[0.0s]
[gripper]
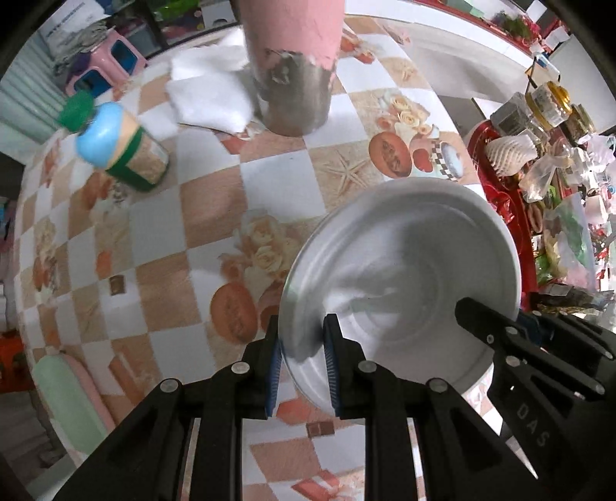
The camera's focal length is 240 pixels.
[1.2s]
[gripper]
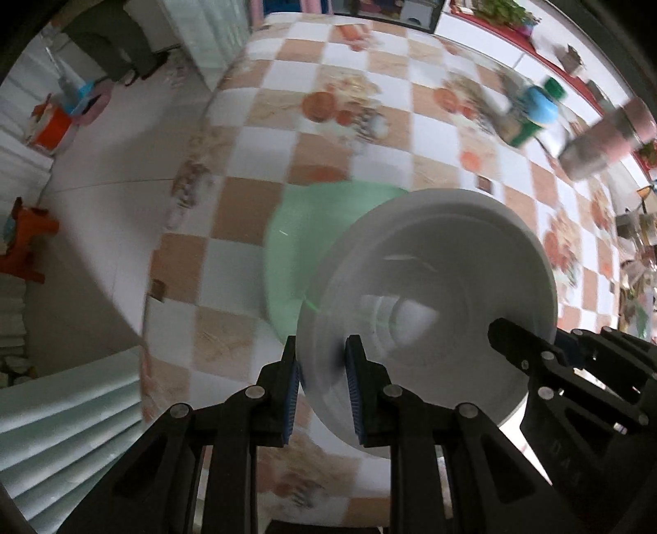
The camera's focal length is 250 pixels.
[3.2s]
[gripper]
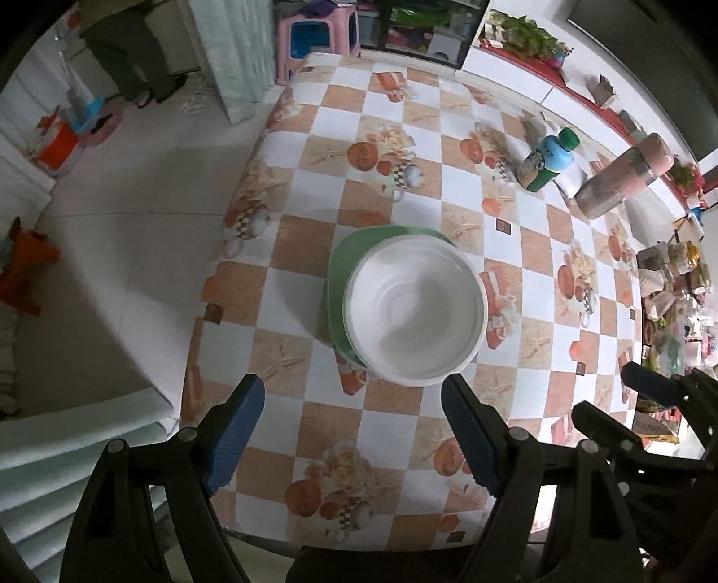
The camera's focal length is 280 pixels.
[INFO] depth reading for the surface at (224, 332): 26.7 cm
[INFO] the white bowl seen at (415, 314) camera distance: 26.7 cm
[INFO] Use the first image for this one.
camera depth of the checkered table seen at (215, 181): 19.3 cm
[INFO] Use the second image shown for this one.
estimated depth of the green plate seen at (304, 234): 19.7 cm
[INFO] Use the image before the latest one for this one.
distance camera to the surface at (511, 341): 10.3 cm
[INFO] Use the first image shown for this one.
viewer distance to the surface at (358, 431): 17.8 cm
